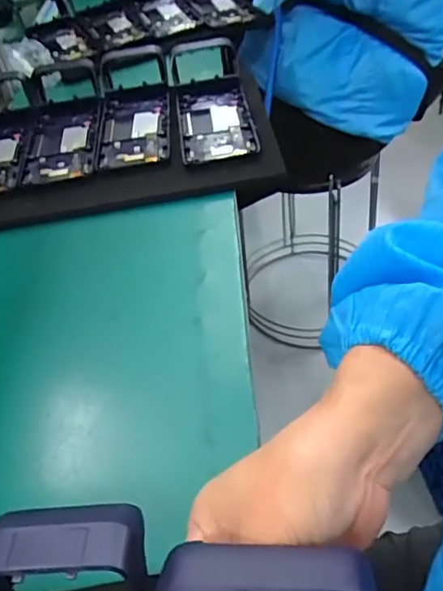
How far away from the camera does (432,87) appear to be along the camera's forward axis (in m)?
1.123

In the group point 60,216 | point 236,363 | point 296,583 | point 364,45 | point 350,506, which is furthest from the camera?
point 364,45

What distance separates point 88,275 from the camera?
50.0 cm

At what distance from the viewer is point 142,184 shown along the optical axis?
22.74 inches

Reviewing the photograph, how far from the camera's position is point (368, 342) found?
0.864 feet

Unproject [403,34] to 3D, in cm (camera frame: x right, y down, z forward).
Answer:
(30.0, -43.0, 92.1)

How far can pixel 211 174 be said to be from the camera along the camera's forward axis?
1.868 ft

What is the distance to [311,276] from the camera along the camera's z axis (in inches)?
65.08

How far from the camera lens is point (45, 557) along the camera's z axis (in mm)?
265

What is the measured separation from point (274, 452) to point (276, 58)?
0.822 meters

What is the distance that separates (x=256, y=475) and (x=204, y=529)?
34mm

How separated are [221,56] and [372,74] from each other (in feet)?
1.108

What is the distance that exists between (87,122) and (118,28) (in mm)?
321

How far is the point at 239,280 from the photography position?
469 mm

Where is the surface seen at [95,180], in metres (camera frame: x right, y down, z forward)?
(-0.132, -0.121, 0.592)

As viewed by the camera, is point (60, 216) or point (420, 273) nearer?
point (420, 273)

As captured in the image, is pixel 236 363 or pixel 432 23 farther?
pixel 432 23

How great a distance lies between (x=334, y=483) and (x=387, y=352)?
0.064 metres

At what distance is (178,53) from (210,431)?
50.0cm

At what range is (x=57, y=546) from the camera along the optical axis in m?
0.268

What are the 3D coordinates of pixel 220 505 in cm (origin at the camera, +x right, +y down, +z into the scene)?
(0.0, 9.1, 24.7)

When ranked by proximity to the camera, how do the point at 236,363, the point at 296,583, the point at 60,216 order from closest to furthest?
the point at 296,583
the point at 236,363
the point at 60,216

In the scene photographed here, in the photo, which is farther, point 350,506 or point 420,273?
point 420,273
